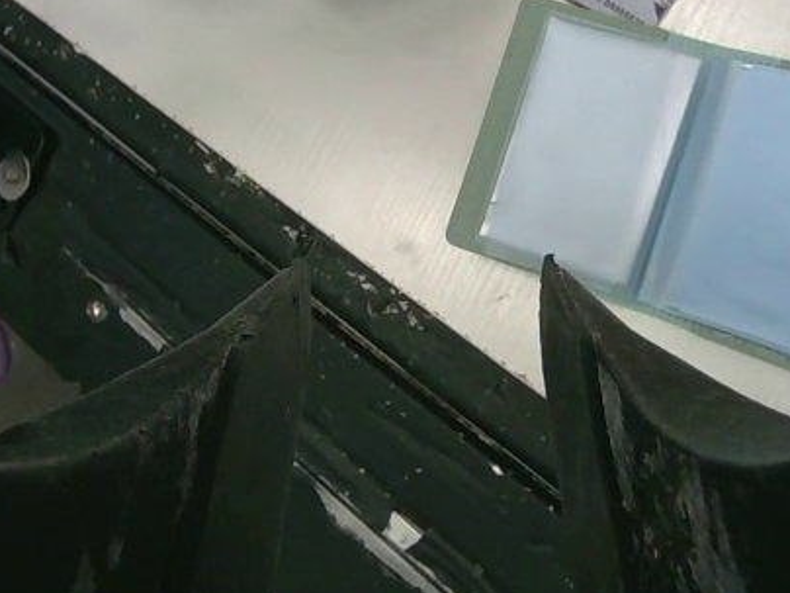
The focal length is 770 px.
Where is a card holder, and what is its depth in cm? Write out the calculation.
Location: (738, 196)
Edge pixels: (665, 317), (751, 55)
Span in pixels = sqrt((751 - 665)^2 + (317 - 55)^2) = 276 px
Physical span ≈ 10.1 cm
Depth = focal length * physical span / span in pixels = 770 * 10.1 / 276 = 28.2 cm
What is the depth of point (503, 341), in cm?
31.8
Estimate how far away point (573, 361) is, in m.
0.111
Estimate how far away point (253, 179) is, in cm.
37.7
